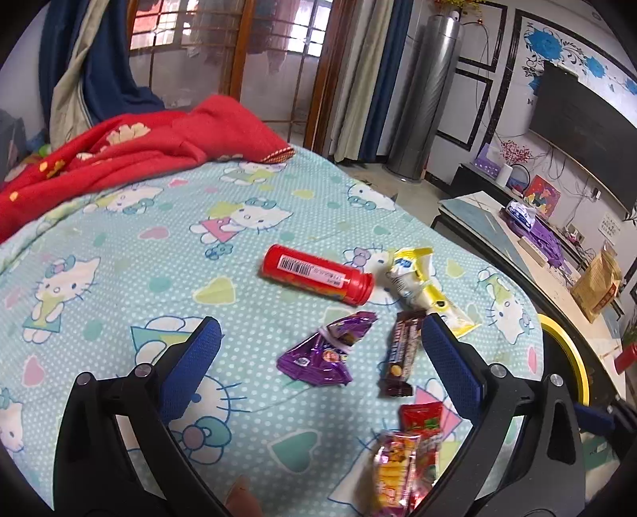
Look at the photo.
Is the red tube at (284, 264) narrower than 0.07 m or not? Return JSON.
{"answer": true}
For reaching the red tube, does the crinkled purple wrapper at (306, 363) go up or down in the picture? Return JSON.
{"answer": "up"}
